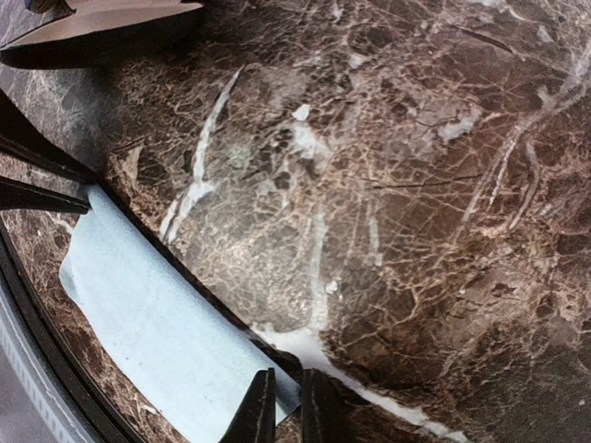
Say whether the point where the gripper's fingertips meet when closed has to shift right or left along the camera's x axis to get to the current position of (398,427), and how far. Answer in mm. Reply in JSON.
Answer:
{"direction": "right", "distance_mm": 36}

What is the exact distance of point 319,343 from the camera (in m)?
0.095

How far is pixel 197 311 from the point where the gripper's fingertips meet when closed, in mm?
42

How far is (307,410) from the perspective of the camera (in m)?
0.070

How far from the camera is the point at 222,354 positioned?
0.107 m

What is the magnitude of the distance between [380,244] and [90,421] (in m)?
0.210

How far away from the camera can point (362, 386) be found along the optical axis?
90 mm

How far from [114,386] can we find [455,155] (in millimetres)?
186

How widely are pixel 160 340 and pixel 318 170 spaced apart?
9.3cm

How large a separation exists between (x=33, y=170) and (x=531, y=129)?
0.866 feet

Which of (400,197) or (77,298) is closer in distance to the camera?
(400,197)

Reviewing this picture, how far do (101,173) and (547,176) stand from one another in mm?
178

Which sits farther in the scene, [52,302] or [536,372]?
[52,302]

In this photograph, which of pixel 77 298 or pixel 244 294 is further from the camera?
pixel 77 298

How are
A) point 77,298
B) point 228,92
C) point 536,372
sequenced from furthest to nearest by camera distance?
point 77,298 → point 228,92 → point 536,372

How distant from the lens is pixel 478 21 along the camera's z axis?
0.242 ft

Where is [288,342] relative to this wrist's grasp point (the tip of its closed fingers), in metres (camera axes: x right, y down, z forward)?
(0.000, -0.012, 0.006)

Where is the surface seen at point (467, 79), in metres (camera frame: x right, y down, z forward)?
(0.054, -0.042, 0.077)

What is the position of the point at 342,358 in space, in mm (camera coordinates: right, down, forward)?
(17, 43, 93)

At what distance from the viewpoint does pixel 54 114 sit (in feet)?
0.518

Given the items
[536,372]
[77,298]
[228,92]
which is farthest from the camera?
[77,298]

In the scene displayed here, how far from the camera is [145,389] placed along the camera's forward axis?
12.5 cm

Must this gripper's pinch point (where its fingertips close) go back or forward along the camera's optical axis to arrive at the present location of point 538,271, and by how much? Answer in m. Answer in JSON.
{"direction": "back", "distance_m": 0.023}

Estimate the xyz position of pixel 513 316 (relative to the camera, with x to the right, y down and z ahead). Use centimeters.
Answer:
(6.6, 2.7, 7.3)

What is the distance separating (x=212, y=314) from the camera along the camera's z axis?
10.9 centimetres

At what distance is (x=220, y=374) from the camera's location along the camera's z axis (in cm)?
10.8
